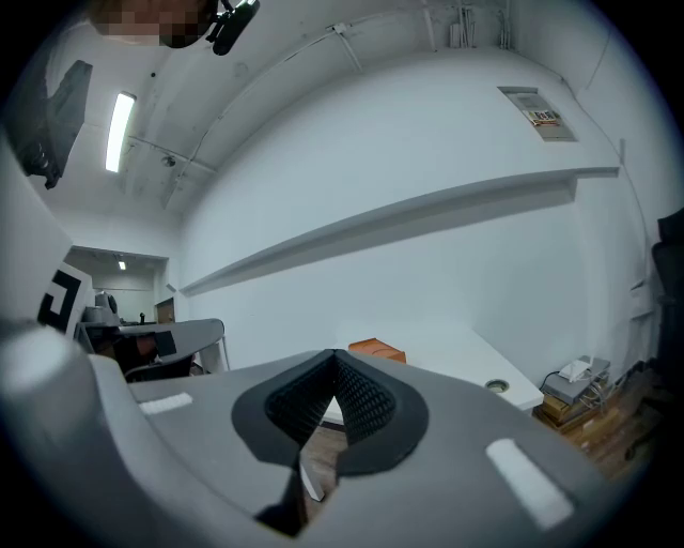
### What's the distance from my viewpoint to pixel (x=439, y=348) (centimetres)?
61.3

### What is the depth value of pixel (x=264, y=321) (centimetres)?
139.6

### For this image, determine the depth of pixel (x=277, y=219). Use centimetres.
116.7

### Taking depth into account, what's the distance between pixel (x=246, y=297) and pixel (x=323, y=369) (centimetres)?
177.8

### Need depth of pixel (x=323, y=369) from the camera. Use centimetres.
9.1

